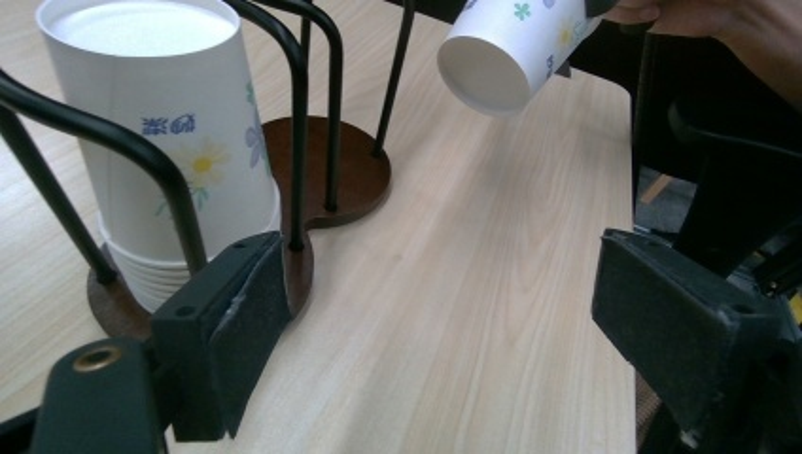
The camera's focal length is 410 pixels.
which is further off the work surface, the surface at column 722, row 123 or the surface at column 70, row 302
the surface at column 722, row 123
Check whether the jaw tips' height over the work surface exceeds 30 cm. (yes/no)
no
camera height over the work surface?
19.6 cm
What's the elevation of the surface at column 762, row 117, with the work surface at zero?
5.5 cm
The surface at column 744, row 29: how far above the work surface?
12.6 cm
